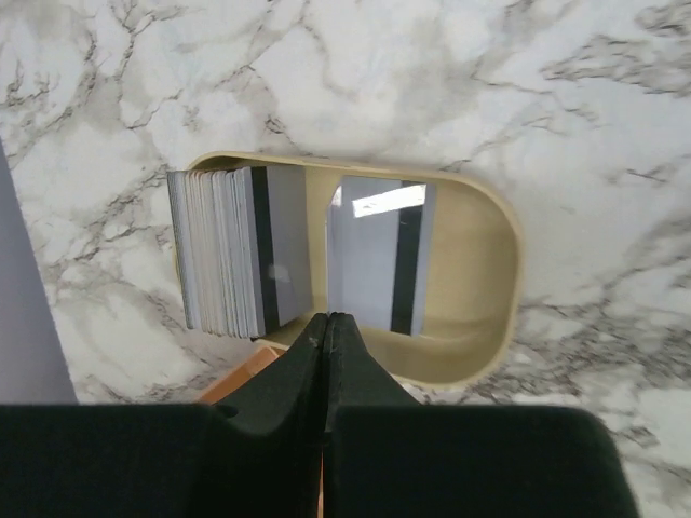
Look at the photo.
Could you estimate how far the spot at 596,223 is from the camera? Use cm. No need to be exact. Use a full sentence. -> The camera sees the spot at 596,223 at a depth of 22 cm.
Tell me the distance from the camera to the spot at 56,307. Use cm. No need to be exact. Use a full sentence. -> In this image, the depth of the spot at 56,307 is roughly 39 cm.
So how far away from us is the spot at 598,108 in this picture? Use cm. No need to be exact. Use a full sentence. -> By my estimate, the spot at 598,108 is 21 cm from the camera.
I need the actual distance from the spot at 321,49 to the spot at 596,223, not the on-screen one. Use cm. No need to be exact. Use a full sentence. -> As the crow flies, the spot at 321,49 to the spot at 596,223 is 17 cm.
Between the spot at 38,145 and the spot at 316,353, what's the distance? Use cm. No need to be exact. Use a full sentence. -> The straight-line distance between the spot at 38,145 and the spot at 316,353 is 36 cm.
If I'm looking through this camera, how far away is the spot at 321,49? Use cm. No need to be exact. Use a full sentence. -> Looking through the camera, the spot at 321,49 is about 26 cm away.
Estimate the camera's range to the spot at 462,259. Use cm. No need to be exact. Use a full sentence. -> The spot at 462,259 lies at roughly 25 cm from the camera.
Tell me the distance from the camera to the spot at 38,145. Use cm. No need to be exact. Use a full sentence. -> The spot at 38,145 lies at roughly 36 cm from the camera.
